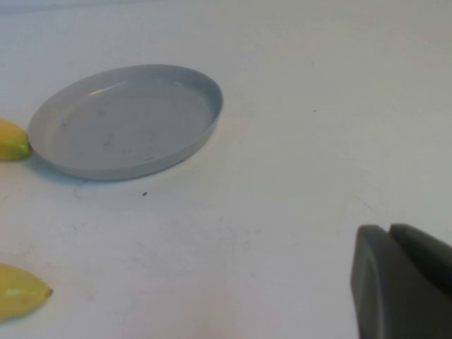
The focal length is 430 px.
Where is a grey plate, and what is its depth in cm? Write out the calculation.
Position in the image: (127, 120)
Edges: (31, 144), (222, 102)
Apparent size = √((222 - 31)² + (144 - 102)²) = 196 px
Actual size ≈ 18.4 cm
Distance from the camera = focal length · actual size / apparent size = 430 · 18.4 / 196 = 40.4 cm
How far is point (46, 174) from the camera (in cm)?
38.5
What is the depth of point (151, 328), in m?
0.260
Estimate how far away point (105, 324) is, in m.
0.265
